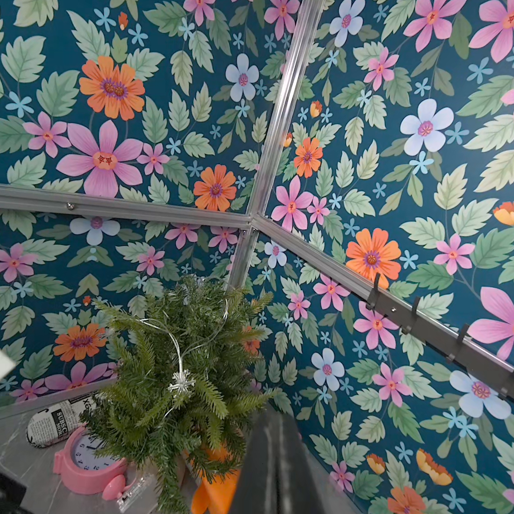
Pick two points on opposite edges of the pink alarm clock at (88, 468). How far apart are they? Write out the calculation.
True size ≈ 12.2 cm
Edge pixels: (63, 448), (121, 493)
Apparent size = √((121 − 63)² + (493 − 448)²) = 73 px
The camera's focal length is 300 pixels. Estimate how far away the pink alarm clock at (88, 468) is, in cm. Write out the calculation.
Depth = focal length × true size / apparent size = 300 × 12.2 / 73 = 50.1 cm
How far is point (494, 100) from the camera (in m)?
0.465
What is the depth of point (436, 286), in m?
0.531
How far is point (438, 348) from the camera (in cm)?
50.1
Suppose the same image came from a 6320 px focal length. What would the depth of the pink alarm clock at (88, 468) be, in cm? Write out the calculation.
Depth = focal length × true size / apparent size = 6320 × 12.2 / 73 = 1056.2 cm
